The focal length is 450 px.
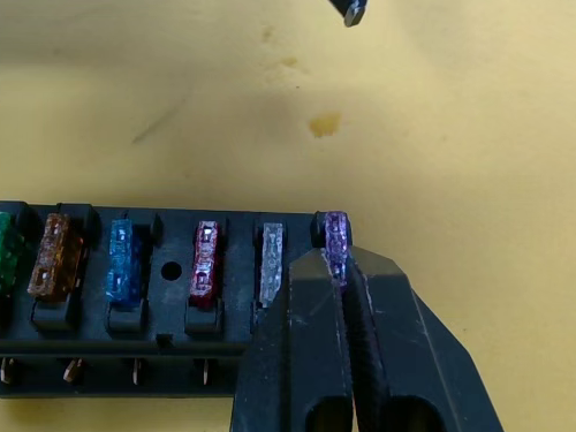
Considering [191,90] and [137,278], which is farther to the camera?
[191,90]

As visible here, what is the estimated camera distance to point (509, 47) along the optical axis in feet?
0.609

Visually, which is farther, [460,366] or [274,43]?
[274,43]

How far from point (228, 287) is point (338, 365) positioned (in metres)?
0.047

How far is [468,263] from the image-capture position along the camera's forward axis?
136mm

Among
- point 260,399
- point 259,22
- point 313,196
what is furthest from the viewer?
point 259,22

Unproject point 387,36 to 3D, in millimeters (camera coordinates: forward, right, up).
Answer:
(187, 42, 75)

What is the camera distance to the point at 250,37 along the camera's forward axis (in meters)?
0.186

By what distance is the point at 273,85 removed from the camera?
0.569 ft

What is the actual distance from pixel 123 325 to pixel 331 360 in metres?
0.053

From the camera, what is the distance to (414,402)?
59mm

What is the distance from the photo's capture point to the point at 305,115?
166 millimetres

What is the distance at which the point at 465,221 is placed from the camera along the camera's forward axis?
144mm

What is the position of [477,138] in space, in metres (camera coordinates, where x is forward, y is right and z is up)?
(0.161, 0.069, 0.028)

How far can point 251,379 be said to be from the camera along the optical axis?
0.206 feet

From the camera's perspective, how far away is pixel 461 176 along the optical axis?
6.01 inches

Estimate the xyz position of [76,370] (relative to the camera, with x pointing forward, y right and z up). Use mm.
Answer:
(107, -51, -37)

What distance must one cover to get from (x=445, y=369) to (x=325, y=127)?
11.4 centimetres

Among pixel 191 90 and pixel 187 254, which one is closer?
pixel 187 254

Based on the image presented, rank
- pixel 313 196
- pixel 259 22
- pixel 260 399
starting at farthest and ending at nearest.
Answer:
pixel 259 22
pixel 313 196
pixel 260 399

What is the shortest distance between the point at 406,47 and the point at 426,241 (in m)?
0.089

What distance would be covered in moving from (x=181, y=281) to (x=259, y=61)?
10.9 cm
